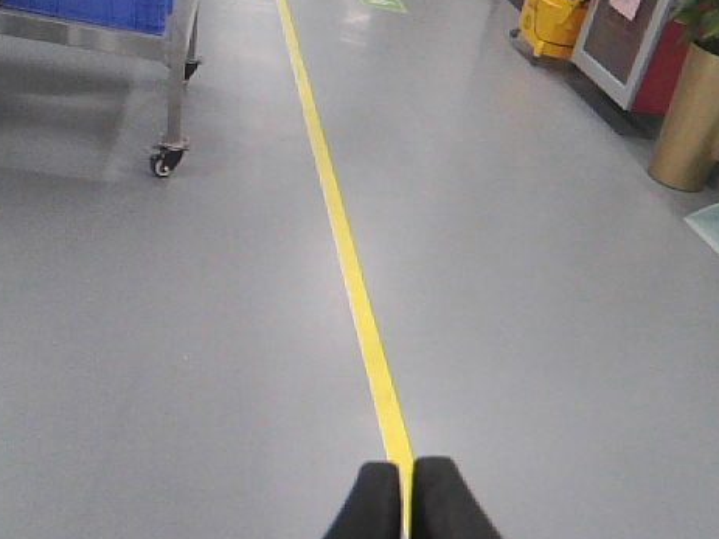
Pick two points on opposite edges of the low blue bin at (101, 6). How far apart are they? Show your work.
Physical size ≈ 40.8 cm
Edges: (6, 6), (171, 6)
Size in the image = 171 − 6 = 165 px
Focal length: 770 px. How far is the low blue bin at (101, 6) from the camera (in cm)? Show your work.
Distance from the camera = focal length × physical size / size in the image = 770 × 40.8 / 165 = 190.4 cm
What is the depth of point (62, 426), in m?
1.392
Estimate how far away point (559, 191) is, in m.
2.817
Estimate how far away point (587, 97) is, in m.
3.912
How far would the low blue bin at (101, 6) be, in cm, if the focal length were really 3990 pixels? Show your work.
Distance from the camera = focal length × physical size / size in the image = 3990 × 40.8 / 165 = 986.6 cm
